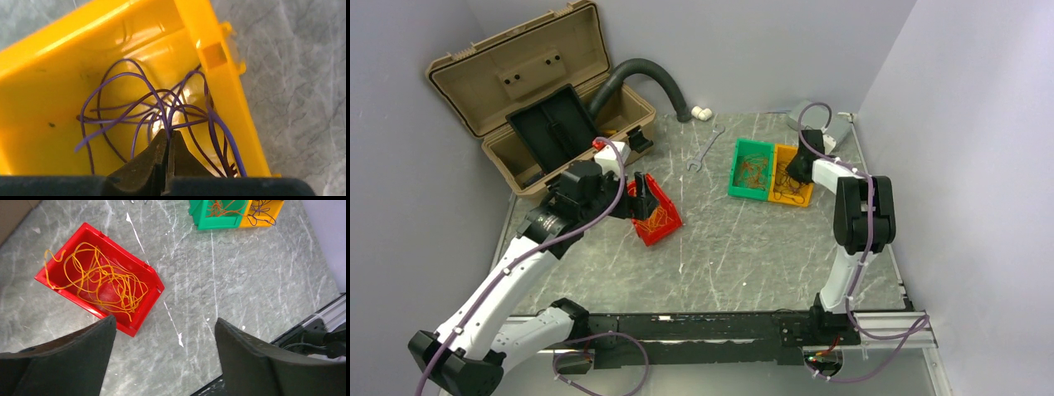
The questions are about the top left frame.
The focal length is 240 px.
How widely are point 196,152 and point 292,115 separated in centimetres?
6.6

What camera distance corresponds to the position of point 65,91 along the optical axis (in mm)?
150

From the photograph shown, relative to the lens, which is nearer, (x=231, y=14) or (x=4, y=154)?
(x=4, y=154)

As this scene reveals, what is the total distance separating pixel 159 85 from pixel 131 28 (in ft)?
0.210

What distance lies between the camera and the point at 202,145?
16.4 cm

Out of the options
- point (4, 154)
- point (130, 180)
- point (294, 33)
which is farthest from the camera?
point (294, 33)

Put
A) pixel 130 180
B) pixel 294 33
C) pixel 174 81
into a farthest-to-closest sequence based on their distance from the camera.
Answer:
pixel 174 81 → pixel 294 33 → pixel 130 180

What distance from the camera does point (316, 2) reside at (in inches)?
5.25

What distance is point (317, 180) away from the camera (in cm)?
15.1

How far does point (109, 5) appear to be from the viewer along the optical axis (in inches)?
3.35

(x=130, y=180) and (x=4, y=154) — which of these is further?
(x=4, y=154)

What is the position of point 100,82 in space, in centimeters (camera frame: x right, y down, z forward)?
(-5.1, -1.1, 17.5)

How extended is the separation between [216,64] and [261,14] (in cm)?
8.3

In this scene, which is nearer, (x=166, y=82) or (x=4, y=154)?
(x=4, y=154)

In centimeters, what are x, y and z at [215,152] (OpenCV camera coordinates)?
(2.8, 3.6, 16.1)

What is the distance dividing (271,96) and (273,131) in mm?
23

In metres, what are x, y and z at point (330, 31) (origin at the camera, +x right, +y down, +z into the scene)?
(0.088, -0.037, 0.134)

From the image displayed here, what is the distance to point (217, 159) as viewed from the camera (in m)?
0.161

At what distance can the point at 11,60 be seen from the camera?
4.00 inches

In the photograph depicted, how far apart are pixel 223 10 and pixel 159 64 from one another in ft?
0.172

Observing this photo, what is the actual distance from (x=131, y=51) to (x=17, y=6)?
0.107m

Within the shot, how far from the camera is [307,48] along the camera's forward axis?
0.139 m

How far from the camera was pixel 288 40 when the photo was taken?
0.463 feet
